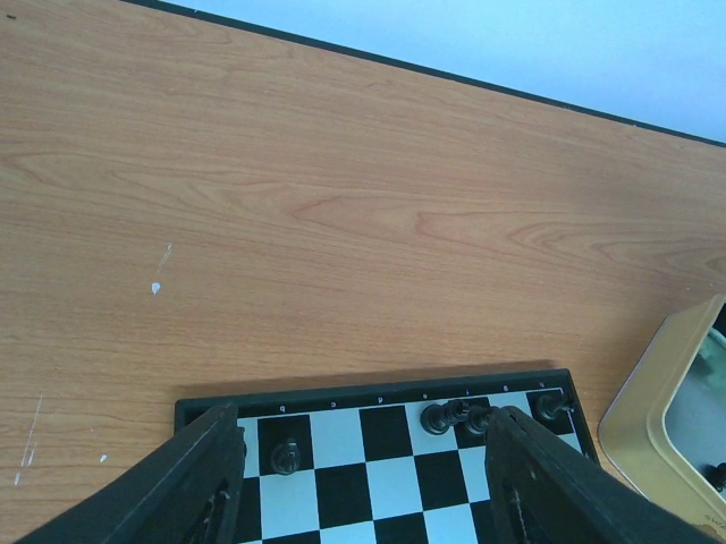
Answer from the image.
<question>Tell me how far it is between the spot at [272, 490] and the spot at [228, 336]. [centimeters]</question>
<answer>10.2 cm</answer>
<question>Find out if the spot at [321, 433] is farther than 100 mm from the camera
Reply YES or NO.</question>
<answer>YES</answer>
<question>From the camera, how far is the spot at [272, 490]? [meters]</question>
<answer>0.248 m</answer>
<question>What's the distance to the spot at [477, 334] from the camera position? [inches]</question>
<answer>13.8 in</answer>
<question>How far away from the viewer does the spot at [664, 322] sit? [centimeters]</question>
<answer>40.5 cm</answer>
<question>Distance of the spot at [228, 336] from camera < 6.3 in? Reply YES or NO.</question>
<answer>NO</answer>
